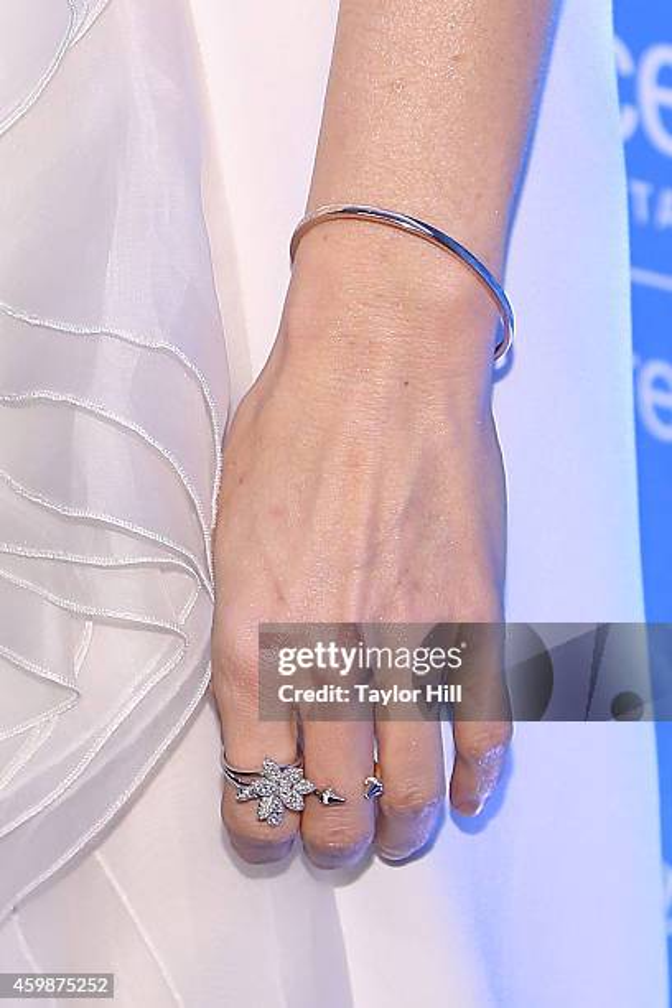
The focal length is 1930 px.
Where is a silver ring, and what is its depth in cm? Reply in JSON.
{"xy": [275, 788], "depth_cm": 47.7}
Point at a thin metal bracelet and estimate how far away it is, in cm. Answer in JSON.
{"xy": [429, 238], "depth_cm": 49.9}
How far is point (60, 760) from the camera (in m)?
0.459
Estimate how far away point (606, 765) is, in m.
0.515
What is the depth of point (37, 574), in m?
0.467
